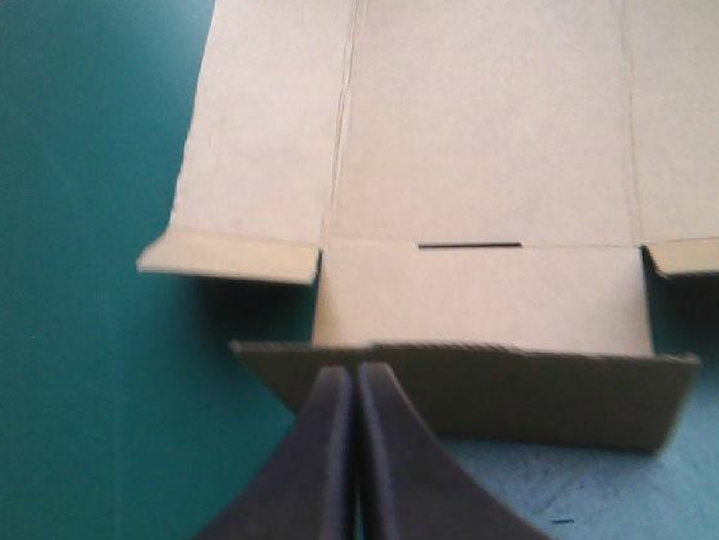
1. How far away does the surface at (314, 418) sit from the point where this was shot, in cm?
9.6
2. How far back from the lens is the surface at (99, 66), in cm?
51.7
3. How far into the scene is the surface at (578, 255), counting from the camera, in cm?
35.1
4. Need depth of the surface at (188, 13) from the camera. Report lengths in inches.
20.6
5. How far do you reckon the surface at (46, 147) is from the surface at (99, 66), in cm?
8.4
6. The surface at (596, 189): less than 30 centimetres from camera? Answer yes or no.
no
